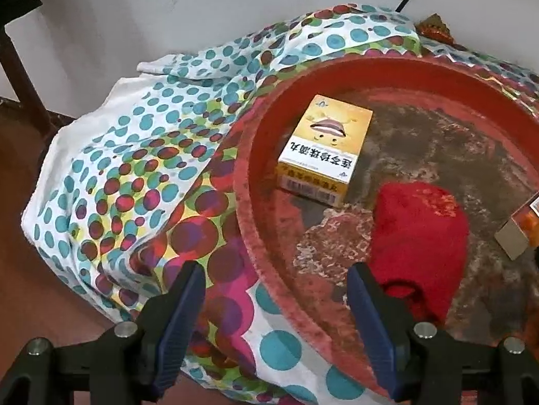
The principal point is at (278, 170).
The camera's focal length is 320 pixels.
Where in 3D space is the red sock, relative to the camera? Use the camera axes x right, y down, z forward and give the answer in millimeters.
(77, 31, 153)
